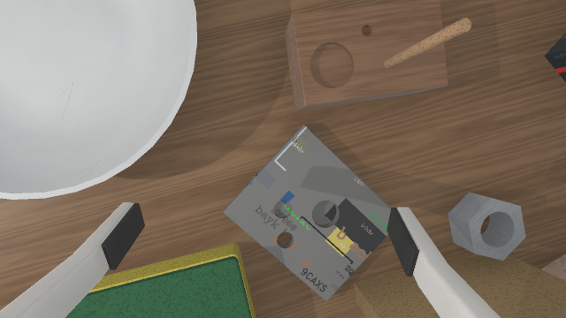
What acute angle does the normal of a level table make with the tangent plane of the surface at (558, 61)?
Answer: Roughly 0 deg.
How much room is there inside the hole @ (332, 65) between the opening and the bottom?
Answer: Roughly 0.3 cm.
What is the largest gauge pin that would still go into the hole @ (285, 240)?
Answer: Roughly 1.1 cm.
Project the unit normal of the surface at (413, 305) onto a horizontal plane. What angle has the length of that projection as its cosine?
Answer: Roughly 0 deg.
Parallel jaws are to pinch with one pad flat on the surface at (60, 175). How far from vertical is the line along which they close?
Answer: Roughly 50 deg.
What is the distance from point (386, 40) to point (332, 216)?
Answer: Roughly 11.4 cm.
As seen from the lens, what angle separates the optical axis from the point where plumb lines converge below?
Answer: Roughly 8 deg.
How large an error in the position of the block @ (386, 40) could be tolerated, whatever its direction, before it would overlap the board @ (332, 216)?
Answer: Roughly 0.9 cm.
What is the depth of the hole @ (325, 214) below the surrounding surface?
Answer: Roughly 0.7 cm.
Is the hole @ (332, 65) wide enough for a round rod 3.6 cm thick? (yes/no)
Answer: No.
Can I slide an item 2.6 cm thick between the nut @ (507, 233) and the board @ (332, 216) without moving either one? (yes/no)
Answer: Yes.
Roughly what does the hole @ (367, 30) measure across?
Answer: Roughly 0.6 cm.
